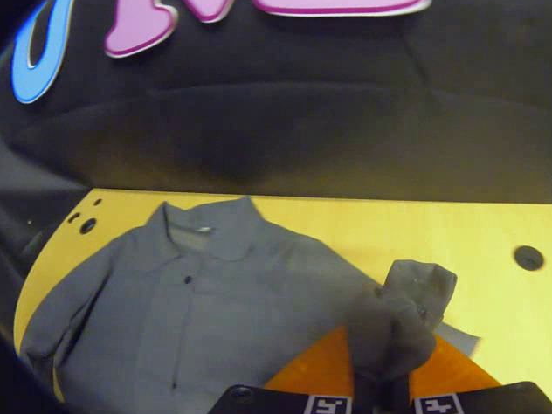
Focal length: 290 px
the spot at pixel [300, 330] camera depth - 0.28 meters
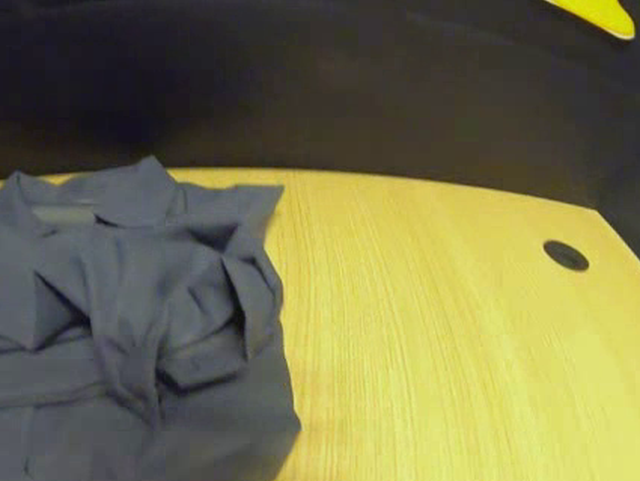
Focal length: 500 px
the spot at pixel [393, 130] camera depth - 0.54 meters
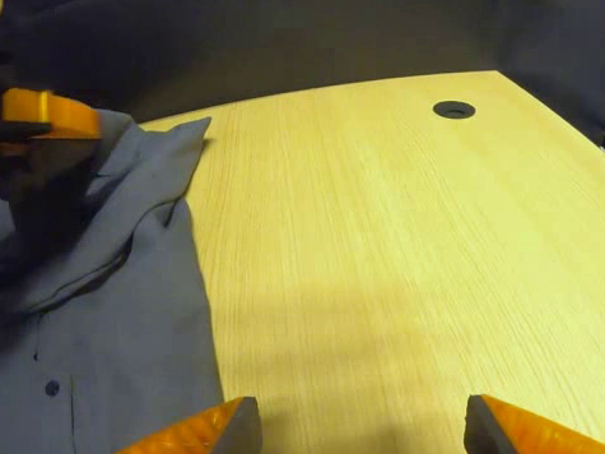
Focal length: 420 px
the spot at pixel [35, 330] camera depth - 0.29 meters
